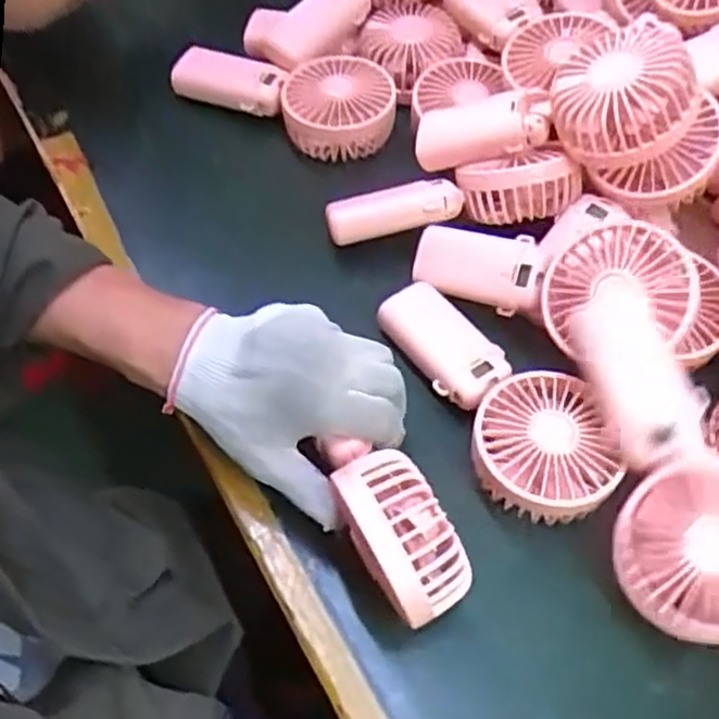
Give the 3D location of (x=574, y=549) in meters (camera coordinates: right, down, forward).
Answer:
(0.127, 0.112, 0.446)

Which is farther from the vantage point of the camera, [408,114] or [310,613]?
[408,114]

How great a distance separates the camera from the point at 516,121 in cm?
50.8

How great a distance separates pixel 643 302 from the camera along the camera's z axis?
42.7 cm

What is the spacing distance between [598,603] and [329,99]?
1.339 feet

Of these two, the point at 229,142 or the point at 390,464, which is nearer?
the point at 390,464

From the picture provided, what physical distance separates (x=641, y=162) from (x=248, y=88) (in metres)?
0.31

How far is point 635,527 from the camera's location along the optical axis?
0.40 metres

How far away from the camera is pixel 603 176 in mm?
503

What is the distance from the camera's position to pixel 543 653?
1.373 feet

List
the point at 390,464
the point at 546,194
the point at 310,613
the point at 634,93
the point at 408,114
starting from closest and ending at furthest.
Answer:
1. the point at 390,464
2. the point at 310,613
3. the point at 634,93
4. the point at 546,194
5. the point at 408,114

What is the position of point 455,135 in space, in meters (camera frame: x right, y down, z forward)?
(0.070, -0.163, 0.548)

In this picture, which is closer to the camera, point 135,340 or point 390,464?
point 390,464

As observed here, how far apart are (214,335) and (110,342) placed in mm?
59

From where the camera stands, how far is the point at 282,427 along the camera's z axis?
1.328 ft

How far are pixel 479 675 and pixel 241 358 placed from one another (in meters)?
0.22

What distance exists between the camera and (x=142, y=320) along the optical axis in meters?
0.43

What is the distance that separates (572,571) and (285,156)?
38.6 cm

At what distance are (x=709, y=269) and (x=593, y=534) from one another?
0.20 m

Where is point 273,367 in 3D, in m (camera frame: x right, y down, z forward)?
(-0.046, 0.004, 0.403)

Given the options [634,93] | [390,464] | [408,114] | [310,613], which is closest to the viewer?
[390,464]

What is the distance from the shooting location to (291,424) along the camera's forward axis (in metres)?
0.40

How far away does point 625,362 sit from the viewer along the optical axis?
0.43 meters
